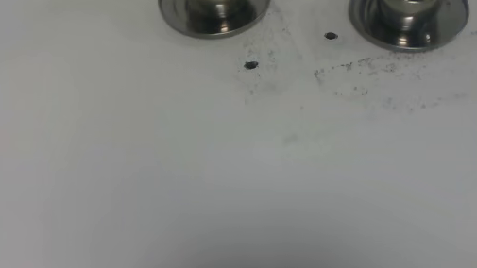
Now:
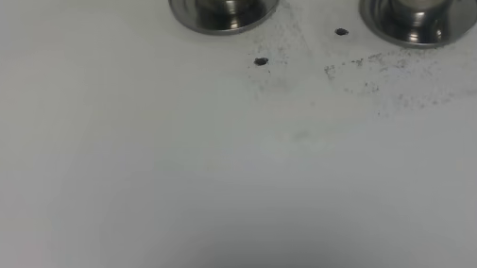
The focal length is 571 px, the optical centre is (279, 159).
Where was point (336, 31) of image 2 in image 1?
[326, 35]
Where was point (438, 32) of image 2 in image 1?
[427, 36]
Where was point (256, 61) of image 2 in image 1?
[246, 65]
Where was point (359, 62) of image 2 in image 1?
[348, 66]
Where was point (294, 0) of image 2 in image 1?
[284, 4]
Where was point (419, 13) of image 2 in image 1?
[408, 18]
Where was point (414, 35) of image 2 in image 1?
[403, 39]
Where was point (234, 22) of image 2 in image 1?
[224, 25]
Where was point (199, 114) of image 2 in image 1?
[189, 118]
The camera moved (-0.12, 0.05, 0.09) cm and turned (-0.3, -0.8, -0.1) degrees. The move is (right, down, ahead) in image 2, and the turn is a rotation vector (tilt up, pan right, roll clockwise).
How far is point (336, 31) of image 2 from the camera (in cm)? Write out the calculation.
In image 1: (326, 35)
Lens distortion: small
With the camera's turn undone = (326, 35) rotated by (0.3, 0.8, 0.1) degrees = (334, 32)
Shift in x = 334 - 336 = -2 px, too small to triangulate
Estimated depth ≈ 47.7 cm
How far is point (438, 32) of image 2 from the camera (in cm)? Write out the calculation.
In image 1: (427, 36)
Lens distortion: small
With the camera's turn undone = (427, 36) rotated by (0.3, 0.8, 0.1) degrees = (436, 33)
Shift in x = 436 - 438 = -2 px, too small to triangulate
Estimated depth ≈ 46.2 cm
